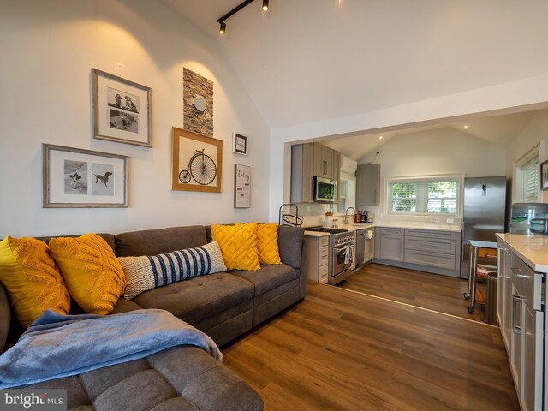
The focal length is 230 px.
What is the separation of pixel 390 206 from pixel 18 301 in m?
6.12

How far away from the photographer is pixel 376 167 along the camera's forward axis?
18.3 ft

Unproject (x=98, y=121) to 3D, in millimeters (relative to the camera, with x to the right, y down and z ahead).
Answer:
(-1485, -712, 1912)

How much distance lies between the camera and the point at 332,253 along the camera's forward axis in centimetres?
348

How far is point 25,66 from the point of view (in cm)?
162

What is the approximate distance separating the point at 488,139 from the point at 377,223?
2.61 m

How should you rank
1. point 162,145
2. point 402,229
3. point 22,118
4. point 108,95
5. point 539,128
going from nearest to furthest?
point 22,118
point 108,95
point 162,145
point 539,128
point 402,229

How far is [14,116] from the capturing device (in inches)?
62.4

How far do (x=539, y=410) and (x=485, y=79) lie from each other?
2483 mm

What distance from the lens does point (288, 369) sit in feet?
5.24

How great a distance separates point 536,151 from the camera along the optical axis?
284 centimetres

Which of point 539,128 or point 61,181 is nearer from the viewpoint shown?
point 61,181

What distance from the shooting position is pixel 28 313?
44.9 inches

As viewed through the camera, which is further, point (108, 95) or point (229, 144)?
point (229, 144)

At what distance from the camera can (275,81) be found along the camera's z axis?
3.01m

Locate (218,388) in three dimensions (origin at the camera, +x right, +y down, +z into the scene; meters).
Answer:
(-0.19, 0.61, 0.76)

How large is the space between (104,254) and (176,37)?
2370 mm

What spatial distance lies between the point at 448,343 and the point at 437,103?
2306 mm

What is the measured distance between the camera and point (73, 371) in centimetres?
83

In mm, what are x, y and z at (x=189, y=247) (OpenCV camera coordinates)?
(-827, 415, 2221)

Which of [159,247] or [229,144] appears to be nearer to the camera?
[159,247]

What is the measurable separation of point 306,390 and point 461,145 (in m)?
5.46

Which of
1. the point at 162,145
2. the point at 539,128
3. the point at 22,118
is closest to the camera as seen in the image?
the point at 22,118
